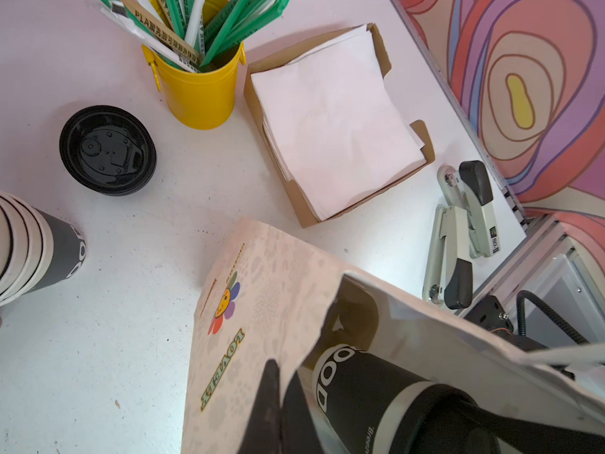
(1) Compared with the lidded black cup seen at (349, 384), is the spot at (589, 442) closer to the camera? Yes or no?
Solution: yes
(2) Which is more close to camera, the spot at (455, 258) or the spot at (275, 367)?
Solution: It looks like the spot at (275, 367) is nearer.
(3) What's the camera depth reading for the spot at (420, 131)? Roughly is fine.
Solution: 41 cm from the camera.
